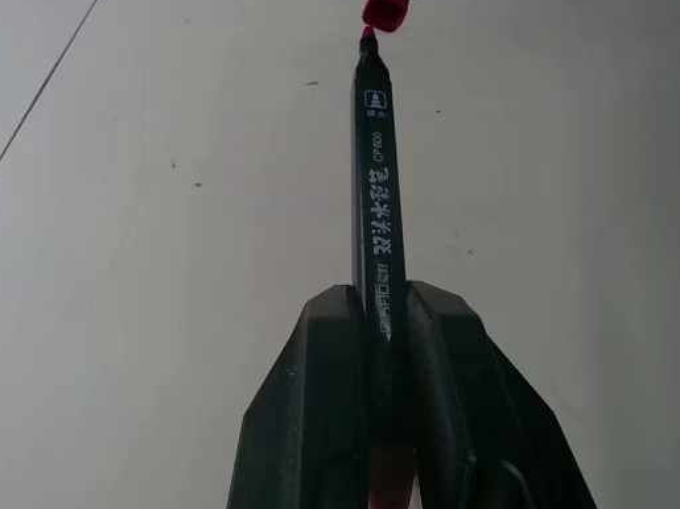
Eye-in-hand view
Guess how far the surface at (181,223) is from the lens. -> 239 mm.
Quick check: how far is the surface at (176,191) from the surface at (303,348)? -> 198 mm.
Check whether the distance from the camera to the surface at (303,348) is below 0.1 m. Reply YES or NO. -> YES.
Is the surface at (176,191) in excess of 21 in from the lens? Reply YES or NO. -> NO.
